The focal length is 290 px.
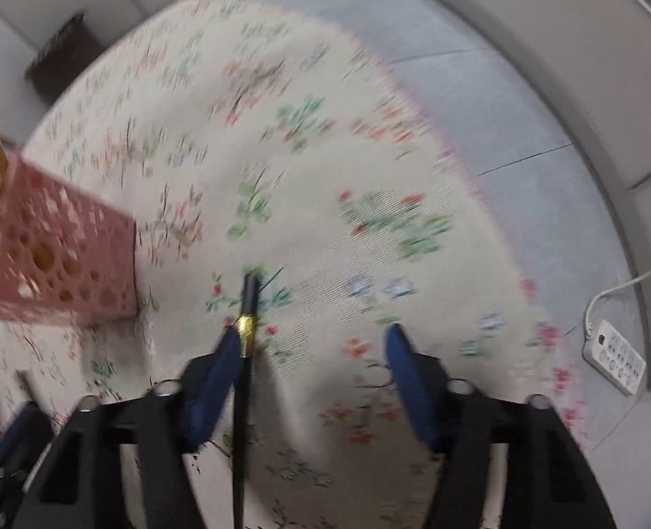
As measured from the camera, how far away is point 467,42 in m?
0.47

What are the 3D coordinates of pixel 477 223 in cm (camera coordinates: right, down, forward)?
(7.3, -1.9, 12.4)

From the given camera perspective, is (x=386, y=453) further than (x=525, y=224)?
No

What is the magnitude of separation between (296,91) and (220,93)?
0.06 m

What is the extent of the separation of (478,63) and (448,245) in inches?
23.81

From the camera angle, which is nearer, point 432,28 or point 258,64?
point 258,64

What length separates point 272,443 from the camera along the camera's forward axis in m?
0.12

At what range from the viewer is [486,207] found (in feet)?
0.44

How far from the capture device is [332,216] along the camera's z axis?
14.1 cm

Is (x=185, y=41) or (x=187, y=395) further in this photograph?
(x=185, y=41)

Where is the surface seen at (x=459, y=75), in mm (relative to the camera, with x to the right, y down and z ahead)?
(277, -381, 448)

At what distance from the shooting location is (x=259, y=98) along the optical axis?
163 millimetres

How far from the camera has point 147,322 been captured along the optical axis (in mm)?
146

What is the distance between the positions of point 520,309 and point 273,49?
0.751 ft

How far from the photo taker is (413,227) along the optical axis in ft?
0.43

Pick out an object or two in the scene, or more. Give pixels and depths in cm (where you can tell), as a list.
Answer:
- black chopstick (245, 348)
- floral counter (320, 161): 14.8 cm

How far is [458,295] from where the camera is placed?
0.12m

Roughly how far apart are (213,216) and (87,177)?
145 mm
